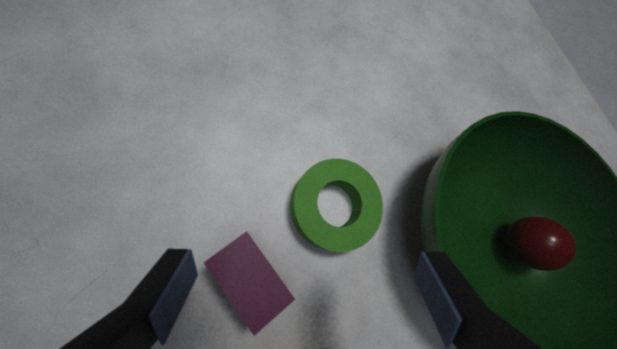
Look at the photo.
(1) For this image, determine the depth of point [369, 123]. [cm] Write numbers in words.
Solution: twenty-two centimetres
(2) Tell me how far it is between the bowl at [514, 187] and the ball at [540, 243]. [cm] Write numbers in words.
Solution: six centimetres
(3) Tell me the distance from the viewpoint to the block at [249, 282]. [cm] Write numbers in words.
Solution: fourteen centimetres
